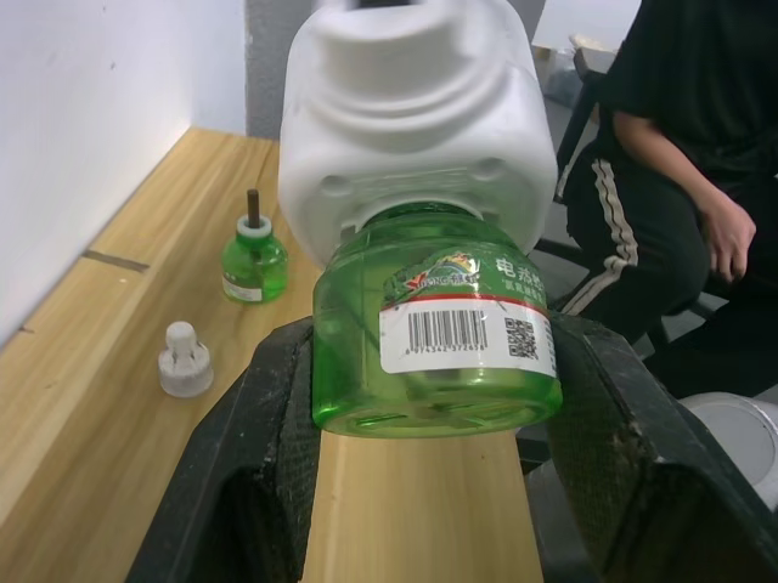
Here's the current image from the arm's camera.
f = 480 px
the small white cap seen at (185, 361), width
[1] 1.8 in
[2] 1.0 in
2
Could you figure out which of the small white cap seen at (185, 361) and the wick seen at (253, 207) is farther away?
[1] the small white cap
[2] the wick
2
